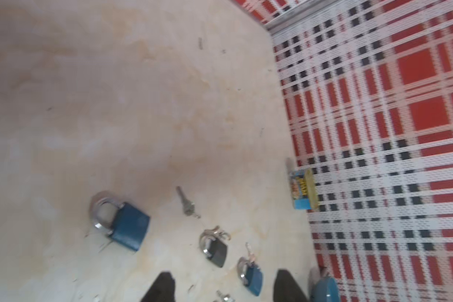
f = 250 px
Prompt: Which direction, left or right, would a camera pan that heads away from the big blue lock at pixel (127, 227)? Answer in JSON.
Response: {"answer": "right"}

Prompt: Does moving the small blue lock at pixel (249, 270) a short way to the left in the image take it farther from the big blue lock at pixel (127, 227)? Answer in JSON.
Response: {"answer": "no"}

